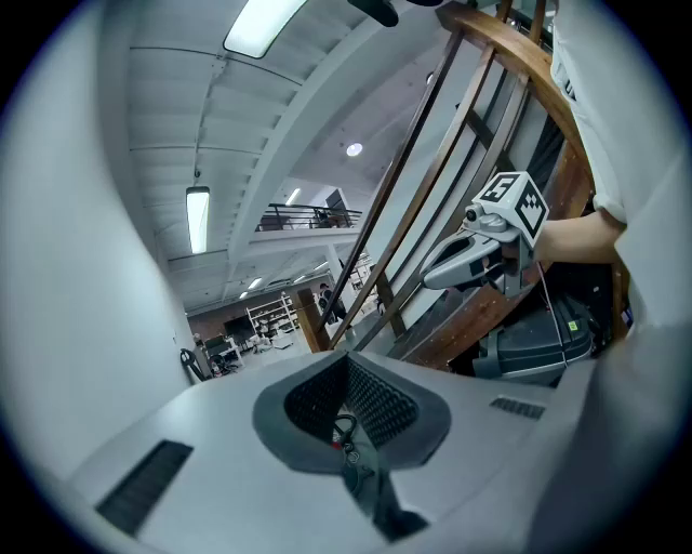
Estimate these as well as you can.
* **the surface at [250, 255] distance to camera:** 2.99 metres
* **the surface at [358, 146] distance to camera:** 4.25 metres
* **how much farther the surface at [284, 298] is than the surface at [380, 337]:** 2.84 metres
* **distance camera to the surface at [431, 320]:** 1.28 metres
* **the surface at [401, 201] z distance from camera:** 2.03 metres
